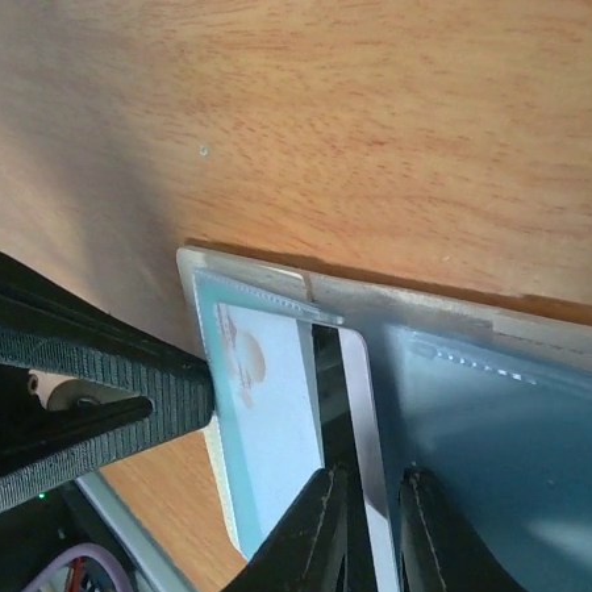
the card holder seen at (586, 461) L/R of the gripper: Right
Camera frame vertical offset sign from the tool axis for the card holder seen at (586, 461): Up
